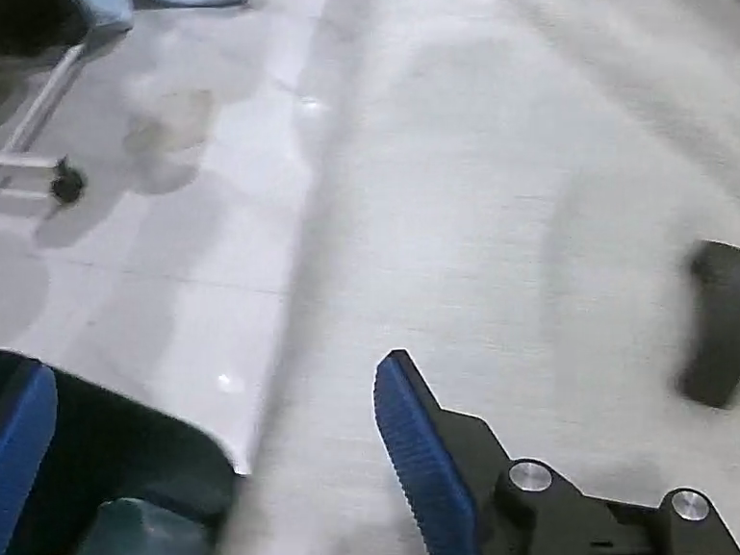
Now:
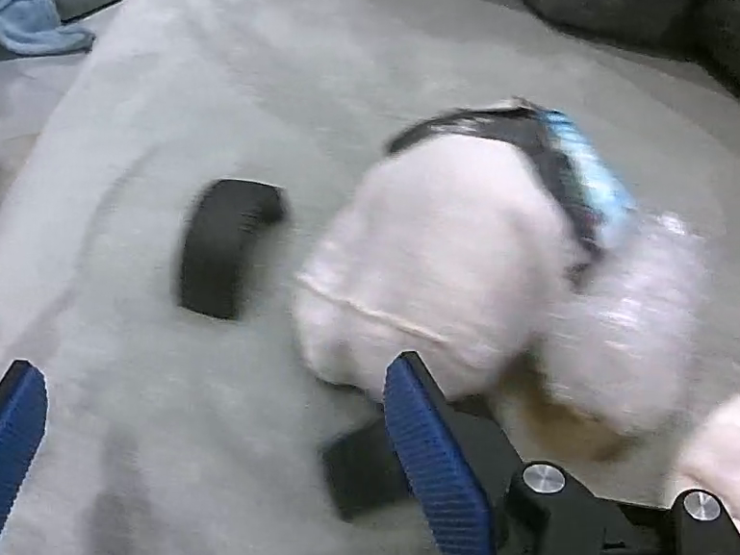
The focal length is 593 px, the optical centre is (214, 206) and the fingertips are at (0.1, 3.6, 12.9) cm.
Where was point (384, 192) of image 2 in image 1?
out of view
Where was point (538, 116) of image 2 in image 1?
out of view
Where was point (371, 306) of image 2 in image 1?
out of view
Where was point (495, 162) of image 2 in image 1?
out of view
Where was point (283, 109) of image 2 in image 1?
[679, 138]
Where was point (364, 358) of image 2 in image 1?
out of view
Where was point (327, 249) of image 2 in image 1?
out of view
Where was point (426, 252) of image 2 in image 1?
out of view
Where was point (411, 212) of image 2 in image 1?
out of view
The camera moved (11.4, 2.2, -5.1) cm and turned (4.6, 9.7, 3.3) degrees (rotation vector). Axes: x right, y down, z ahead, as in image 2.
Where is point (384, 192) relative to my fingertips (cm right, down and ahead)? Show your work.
In image 1: out of view, so can't triangulate
Estimated depth ≈ 14.7 cm
Right of the camera = (x - centre x) × depth / focal length = (384 - 214) × 14.7 / 593 = 4.2 cm
Down from the camera = (y - centre y) × depth / focal length = (192 - 206) × 14.7 / 593 = -0.3 cm
Offset = (right, down, depth) - fingertips = (4.2, -0.3, 14.7) - (0.1, 3.6, 12.9) = (4.1, -3.9, 1.8) cm
Between the fingers? no
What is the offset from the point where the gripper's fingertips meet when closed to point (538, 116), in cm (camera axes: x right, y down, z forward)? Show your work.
In image 1: out of view, so can't triangulate
Estimated depth ≈ 17.4 cm
Right of the camera ≈ 10.8 cm
Down from the camera ≈ -3.0 cm
Offset = (right, down, depth) - fingertips = (10.8, -3.0, 17.4) - (0.1, 3.6, 12.9) = (10.7, -6.6, 4.5) cm
Between the fingers? no
